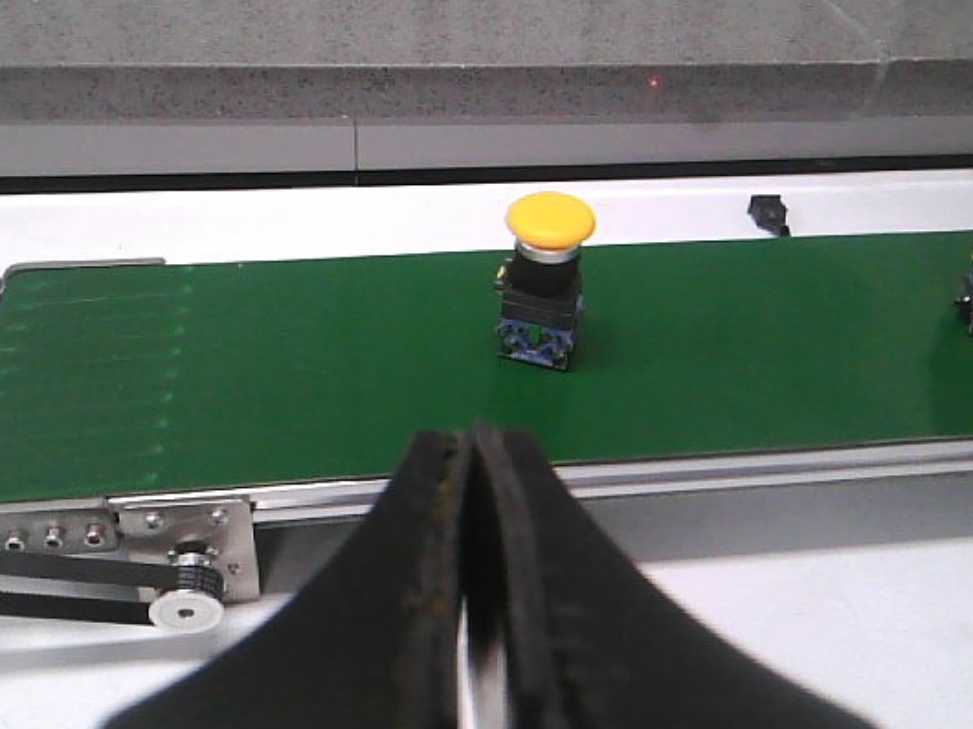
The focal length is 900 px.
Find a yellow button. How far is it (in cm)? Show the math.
Position in the image: (548, 221)
Endpoints: (507, 221), (595, 221)
Span in the image = 595 − 507 = 88 px
Actual span ≈ 3.7 cm
Distance from the camera = focal length × actual span ÷ span in the image = 900 × 3.7 ÷ 88 = 37.8 cm
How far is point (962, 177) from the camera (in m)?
0.697
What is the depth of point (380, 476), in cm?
36.0
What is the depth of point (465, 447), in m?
0.109
